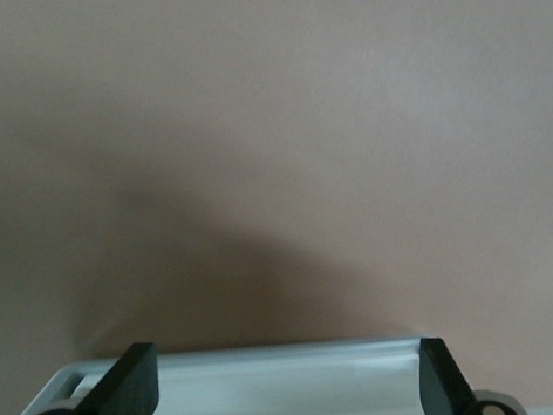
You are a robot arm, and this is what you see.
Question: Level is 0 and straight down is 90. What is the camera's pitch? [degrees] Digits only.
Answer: 76

